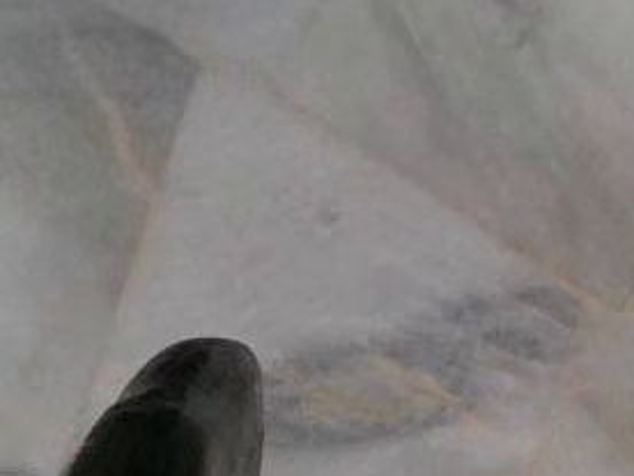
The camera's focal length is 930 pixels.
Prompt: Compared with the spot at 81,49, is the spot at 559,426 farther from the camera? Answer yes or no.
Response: No.

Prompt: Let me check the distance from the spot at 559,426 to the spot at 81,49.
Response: 46.4 cm.

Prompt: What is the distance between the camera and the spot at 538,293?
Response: 66.6 cm.

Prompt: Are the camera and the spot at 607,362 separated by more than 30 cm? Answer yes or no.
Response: Yes.

